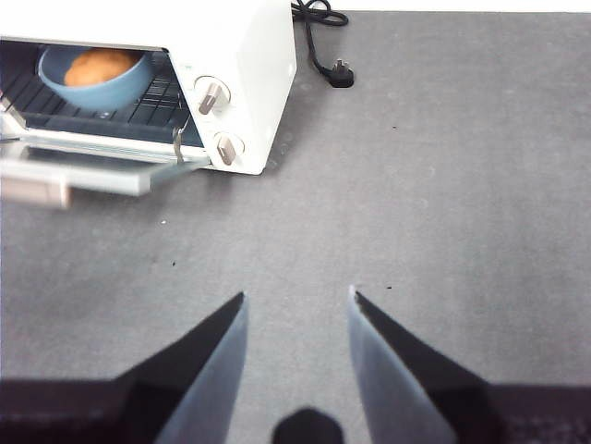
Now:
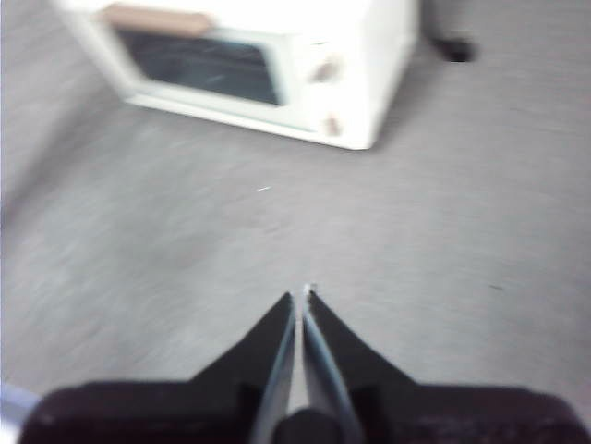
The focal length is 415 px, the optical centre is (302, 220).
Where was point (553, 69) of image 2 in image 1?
[422, 89]
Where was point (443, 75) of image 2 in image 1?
[329, 100]
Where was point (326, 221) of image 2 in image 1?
[229, 247]
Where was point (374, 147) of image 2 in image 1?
[271, 170]
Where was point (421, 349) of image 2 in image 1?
[330, 358]
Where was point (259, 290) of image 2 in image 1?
[164, 327]
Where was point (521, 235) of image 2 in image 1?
[409, 238]
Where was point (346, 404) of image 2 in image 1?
on the gripper
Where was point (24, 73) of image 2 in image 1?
out of view
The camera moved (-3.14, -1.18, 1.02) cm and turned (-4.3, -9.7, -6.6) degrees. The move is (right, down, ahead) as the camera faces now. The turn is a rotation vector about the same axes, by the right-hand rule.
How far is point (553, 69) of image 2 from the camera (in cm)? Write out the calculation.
In image 1: (422, 89)
Lens distortion: small
Corrected for the turn = (422, 89) rotated by (4.3, 9.7, 6.6) degrees = (525, 64)
Disparity in x = 525 - 553 = -28 px
Pixels from centre = 525 - 302 = 223 px
Depth = (focal length * move right - pixels from centre * move ahead) / disparity = (415 * (-3.14) - 223 * 1.02) / (-28) = (-1303.1 - 227.46) / (-28) = -1530.56 / (-28) = 54.7 cm
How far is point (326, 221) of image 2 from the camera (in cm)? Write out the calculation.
In image 1: (229, 247)
Lens distortion: small
Corrected for the turn = (229, 247) rotated by (4.3, 9.7, 6.6) degrees = (299, 211)
Disparity in x = 299 - 326 = -27 px
Pixels from centre = 299 - 302 = -3 px
Depth = (focal length * move right - pixels from centre * move ahead) / disparity = (415 * (-3.14) - (-3) * 1.02) / (-27) = (-1303.1 - (-3.06)) / (-27) = -1300.04 / (-27) = 48.1 cm
